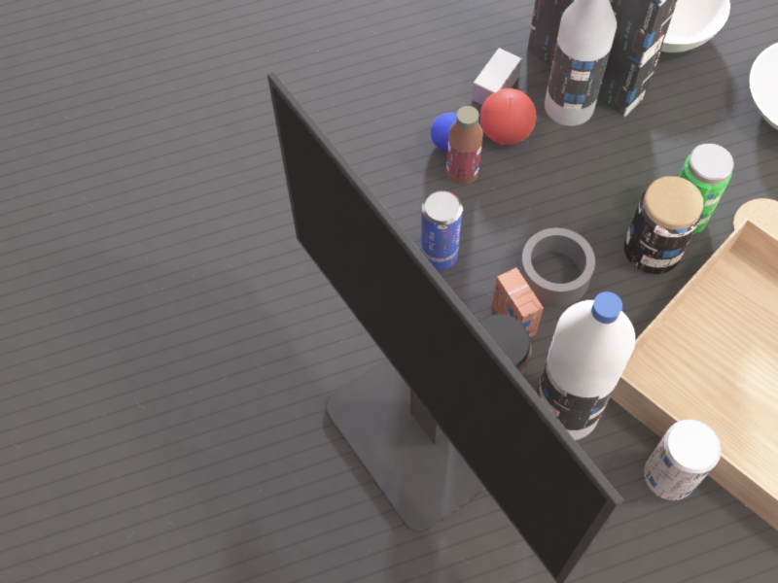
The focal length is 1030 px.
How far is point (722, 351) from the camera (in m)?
1.395
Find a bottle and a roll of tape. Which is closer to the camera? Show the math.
Bottle: at (585, 361), depth ≈ 113.2 cm
Roll of tape: at (563, 246), depth ≈ 145.1 cm
Depths: 113.2 < 145.1
Answer: bottle
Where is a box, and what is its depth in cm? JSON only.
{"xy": [516, 300], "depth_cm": 134.0}
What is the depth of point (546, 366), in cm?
123.7
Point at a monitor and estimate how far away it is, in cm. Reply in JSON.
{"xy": [435, 372], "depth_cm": 109.5}
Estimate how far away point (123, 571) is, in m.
1.273
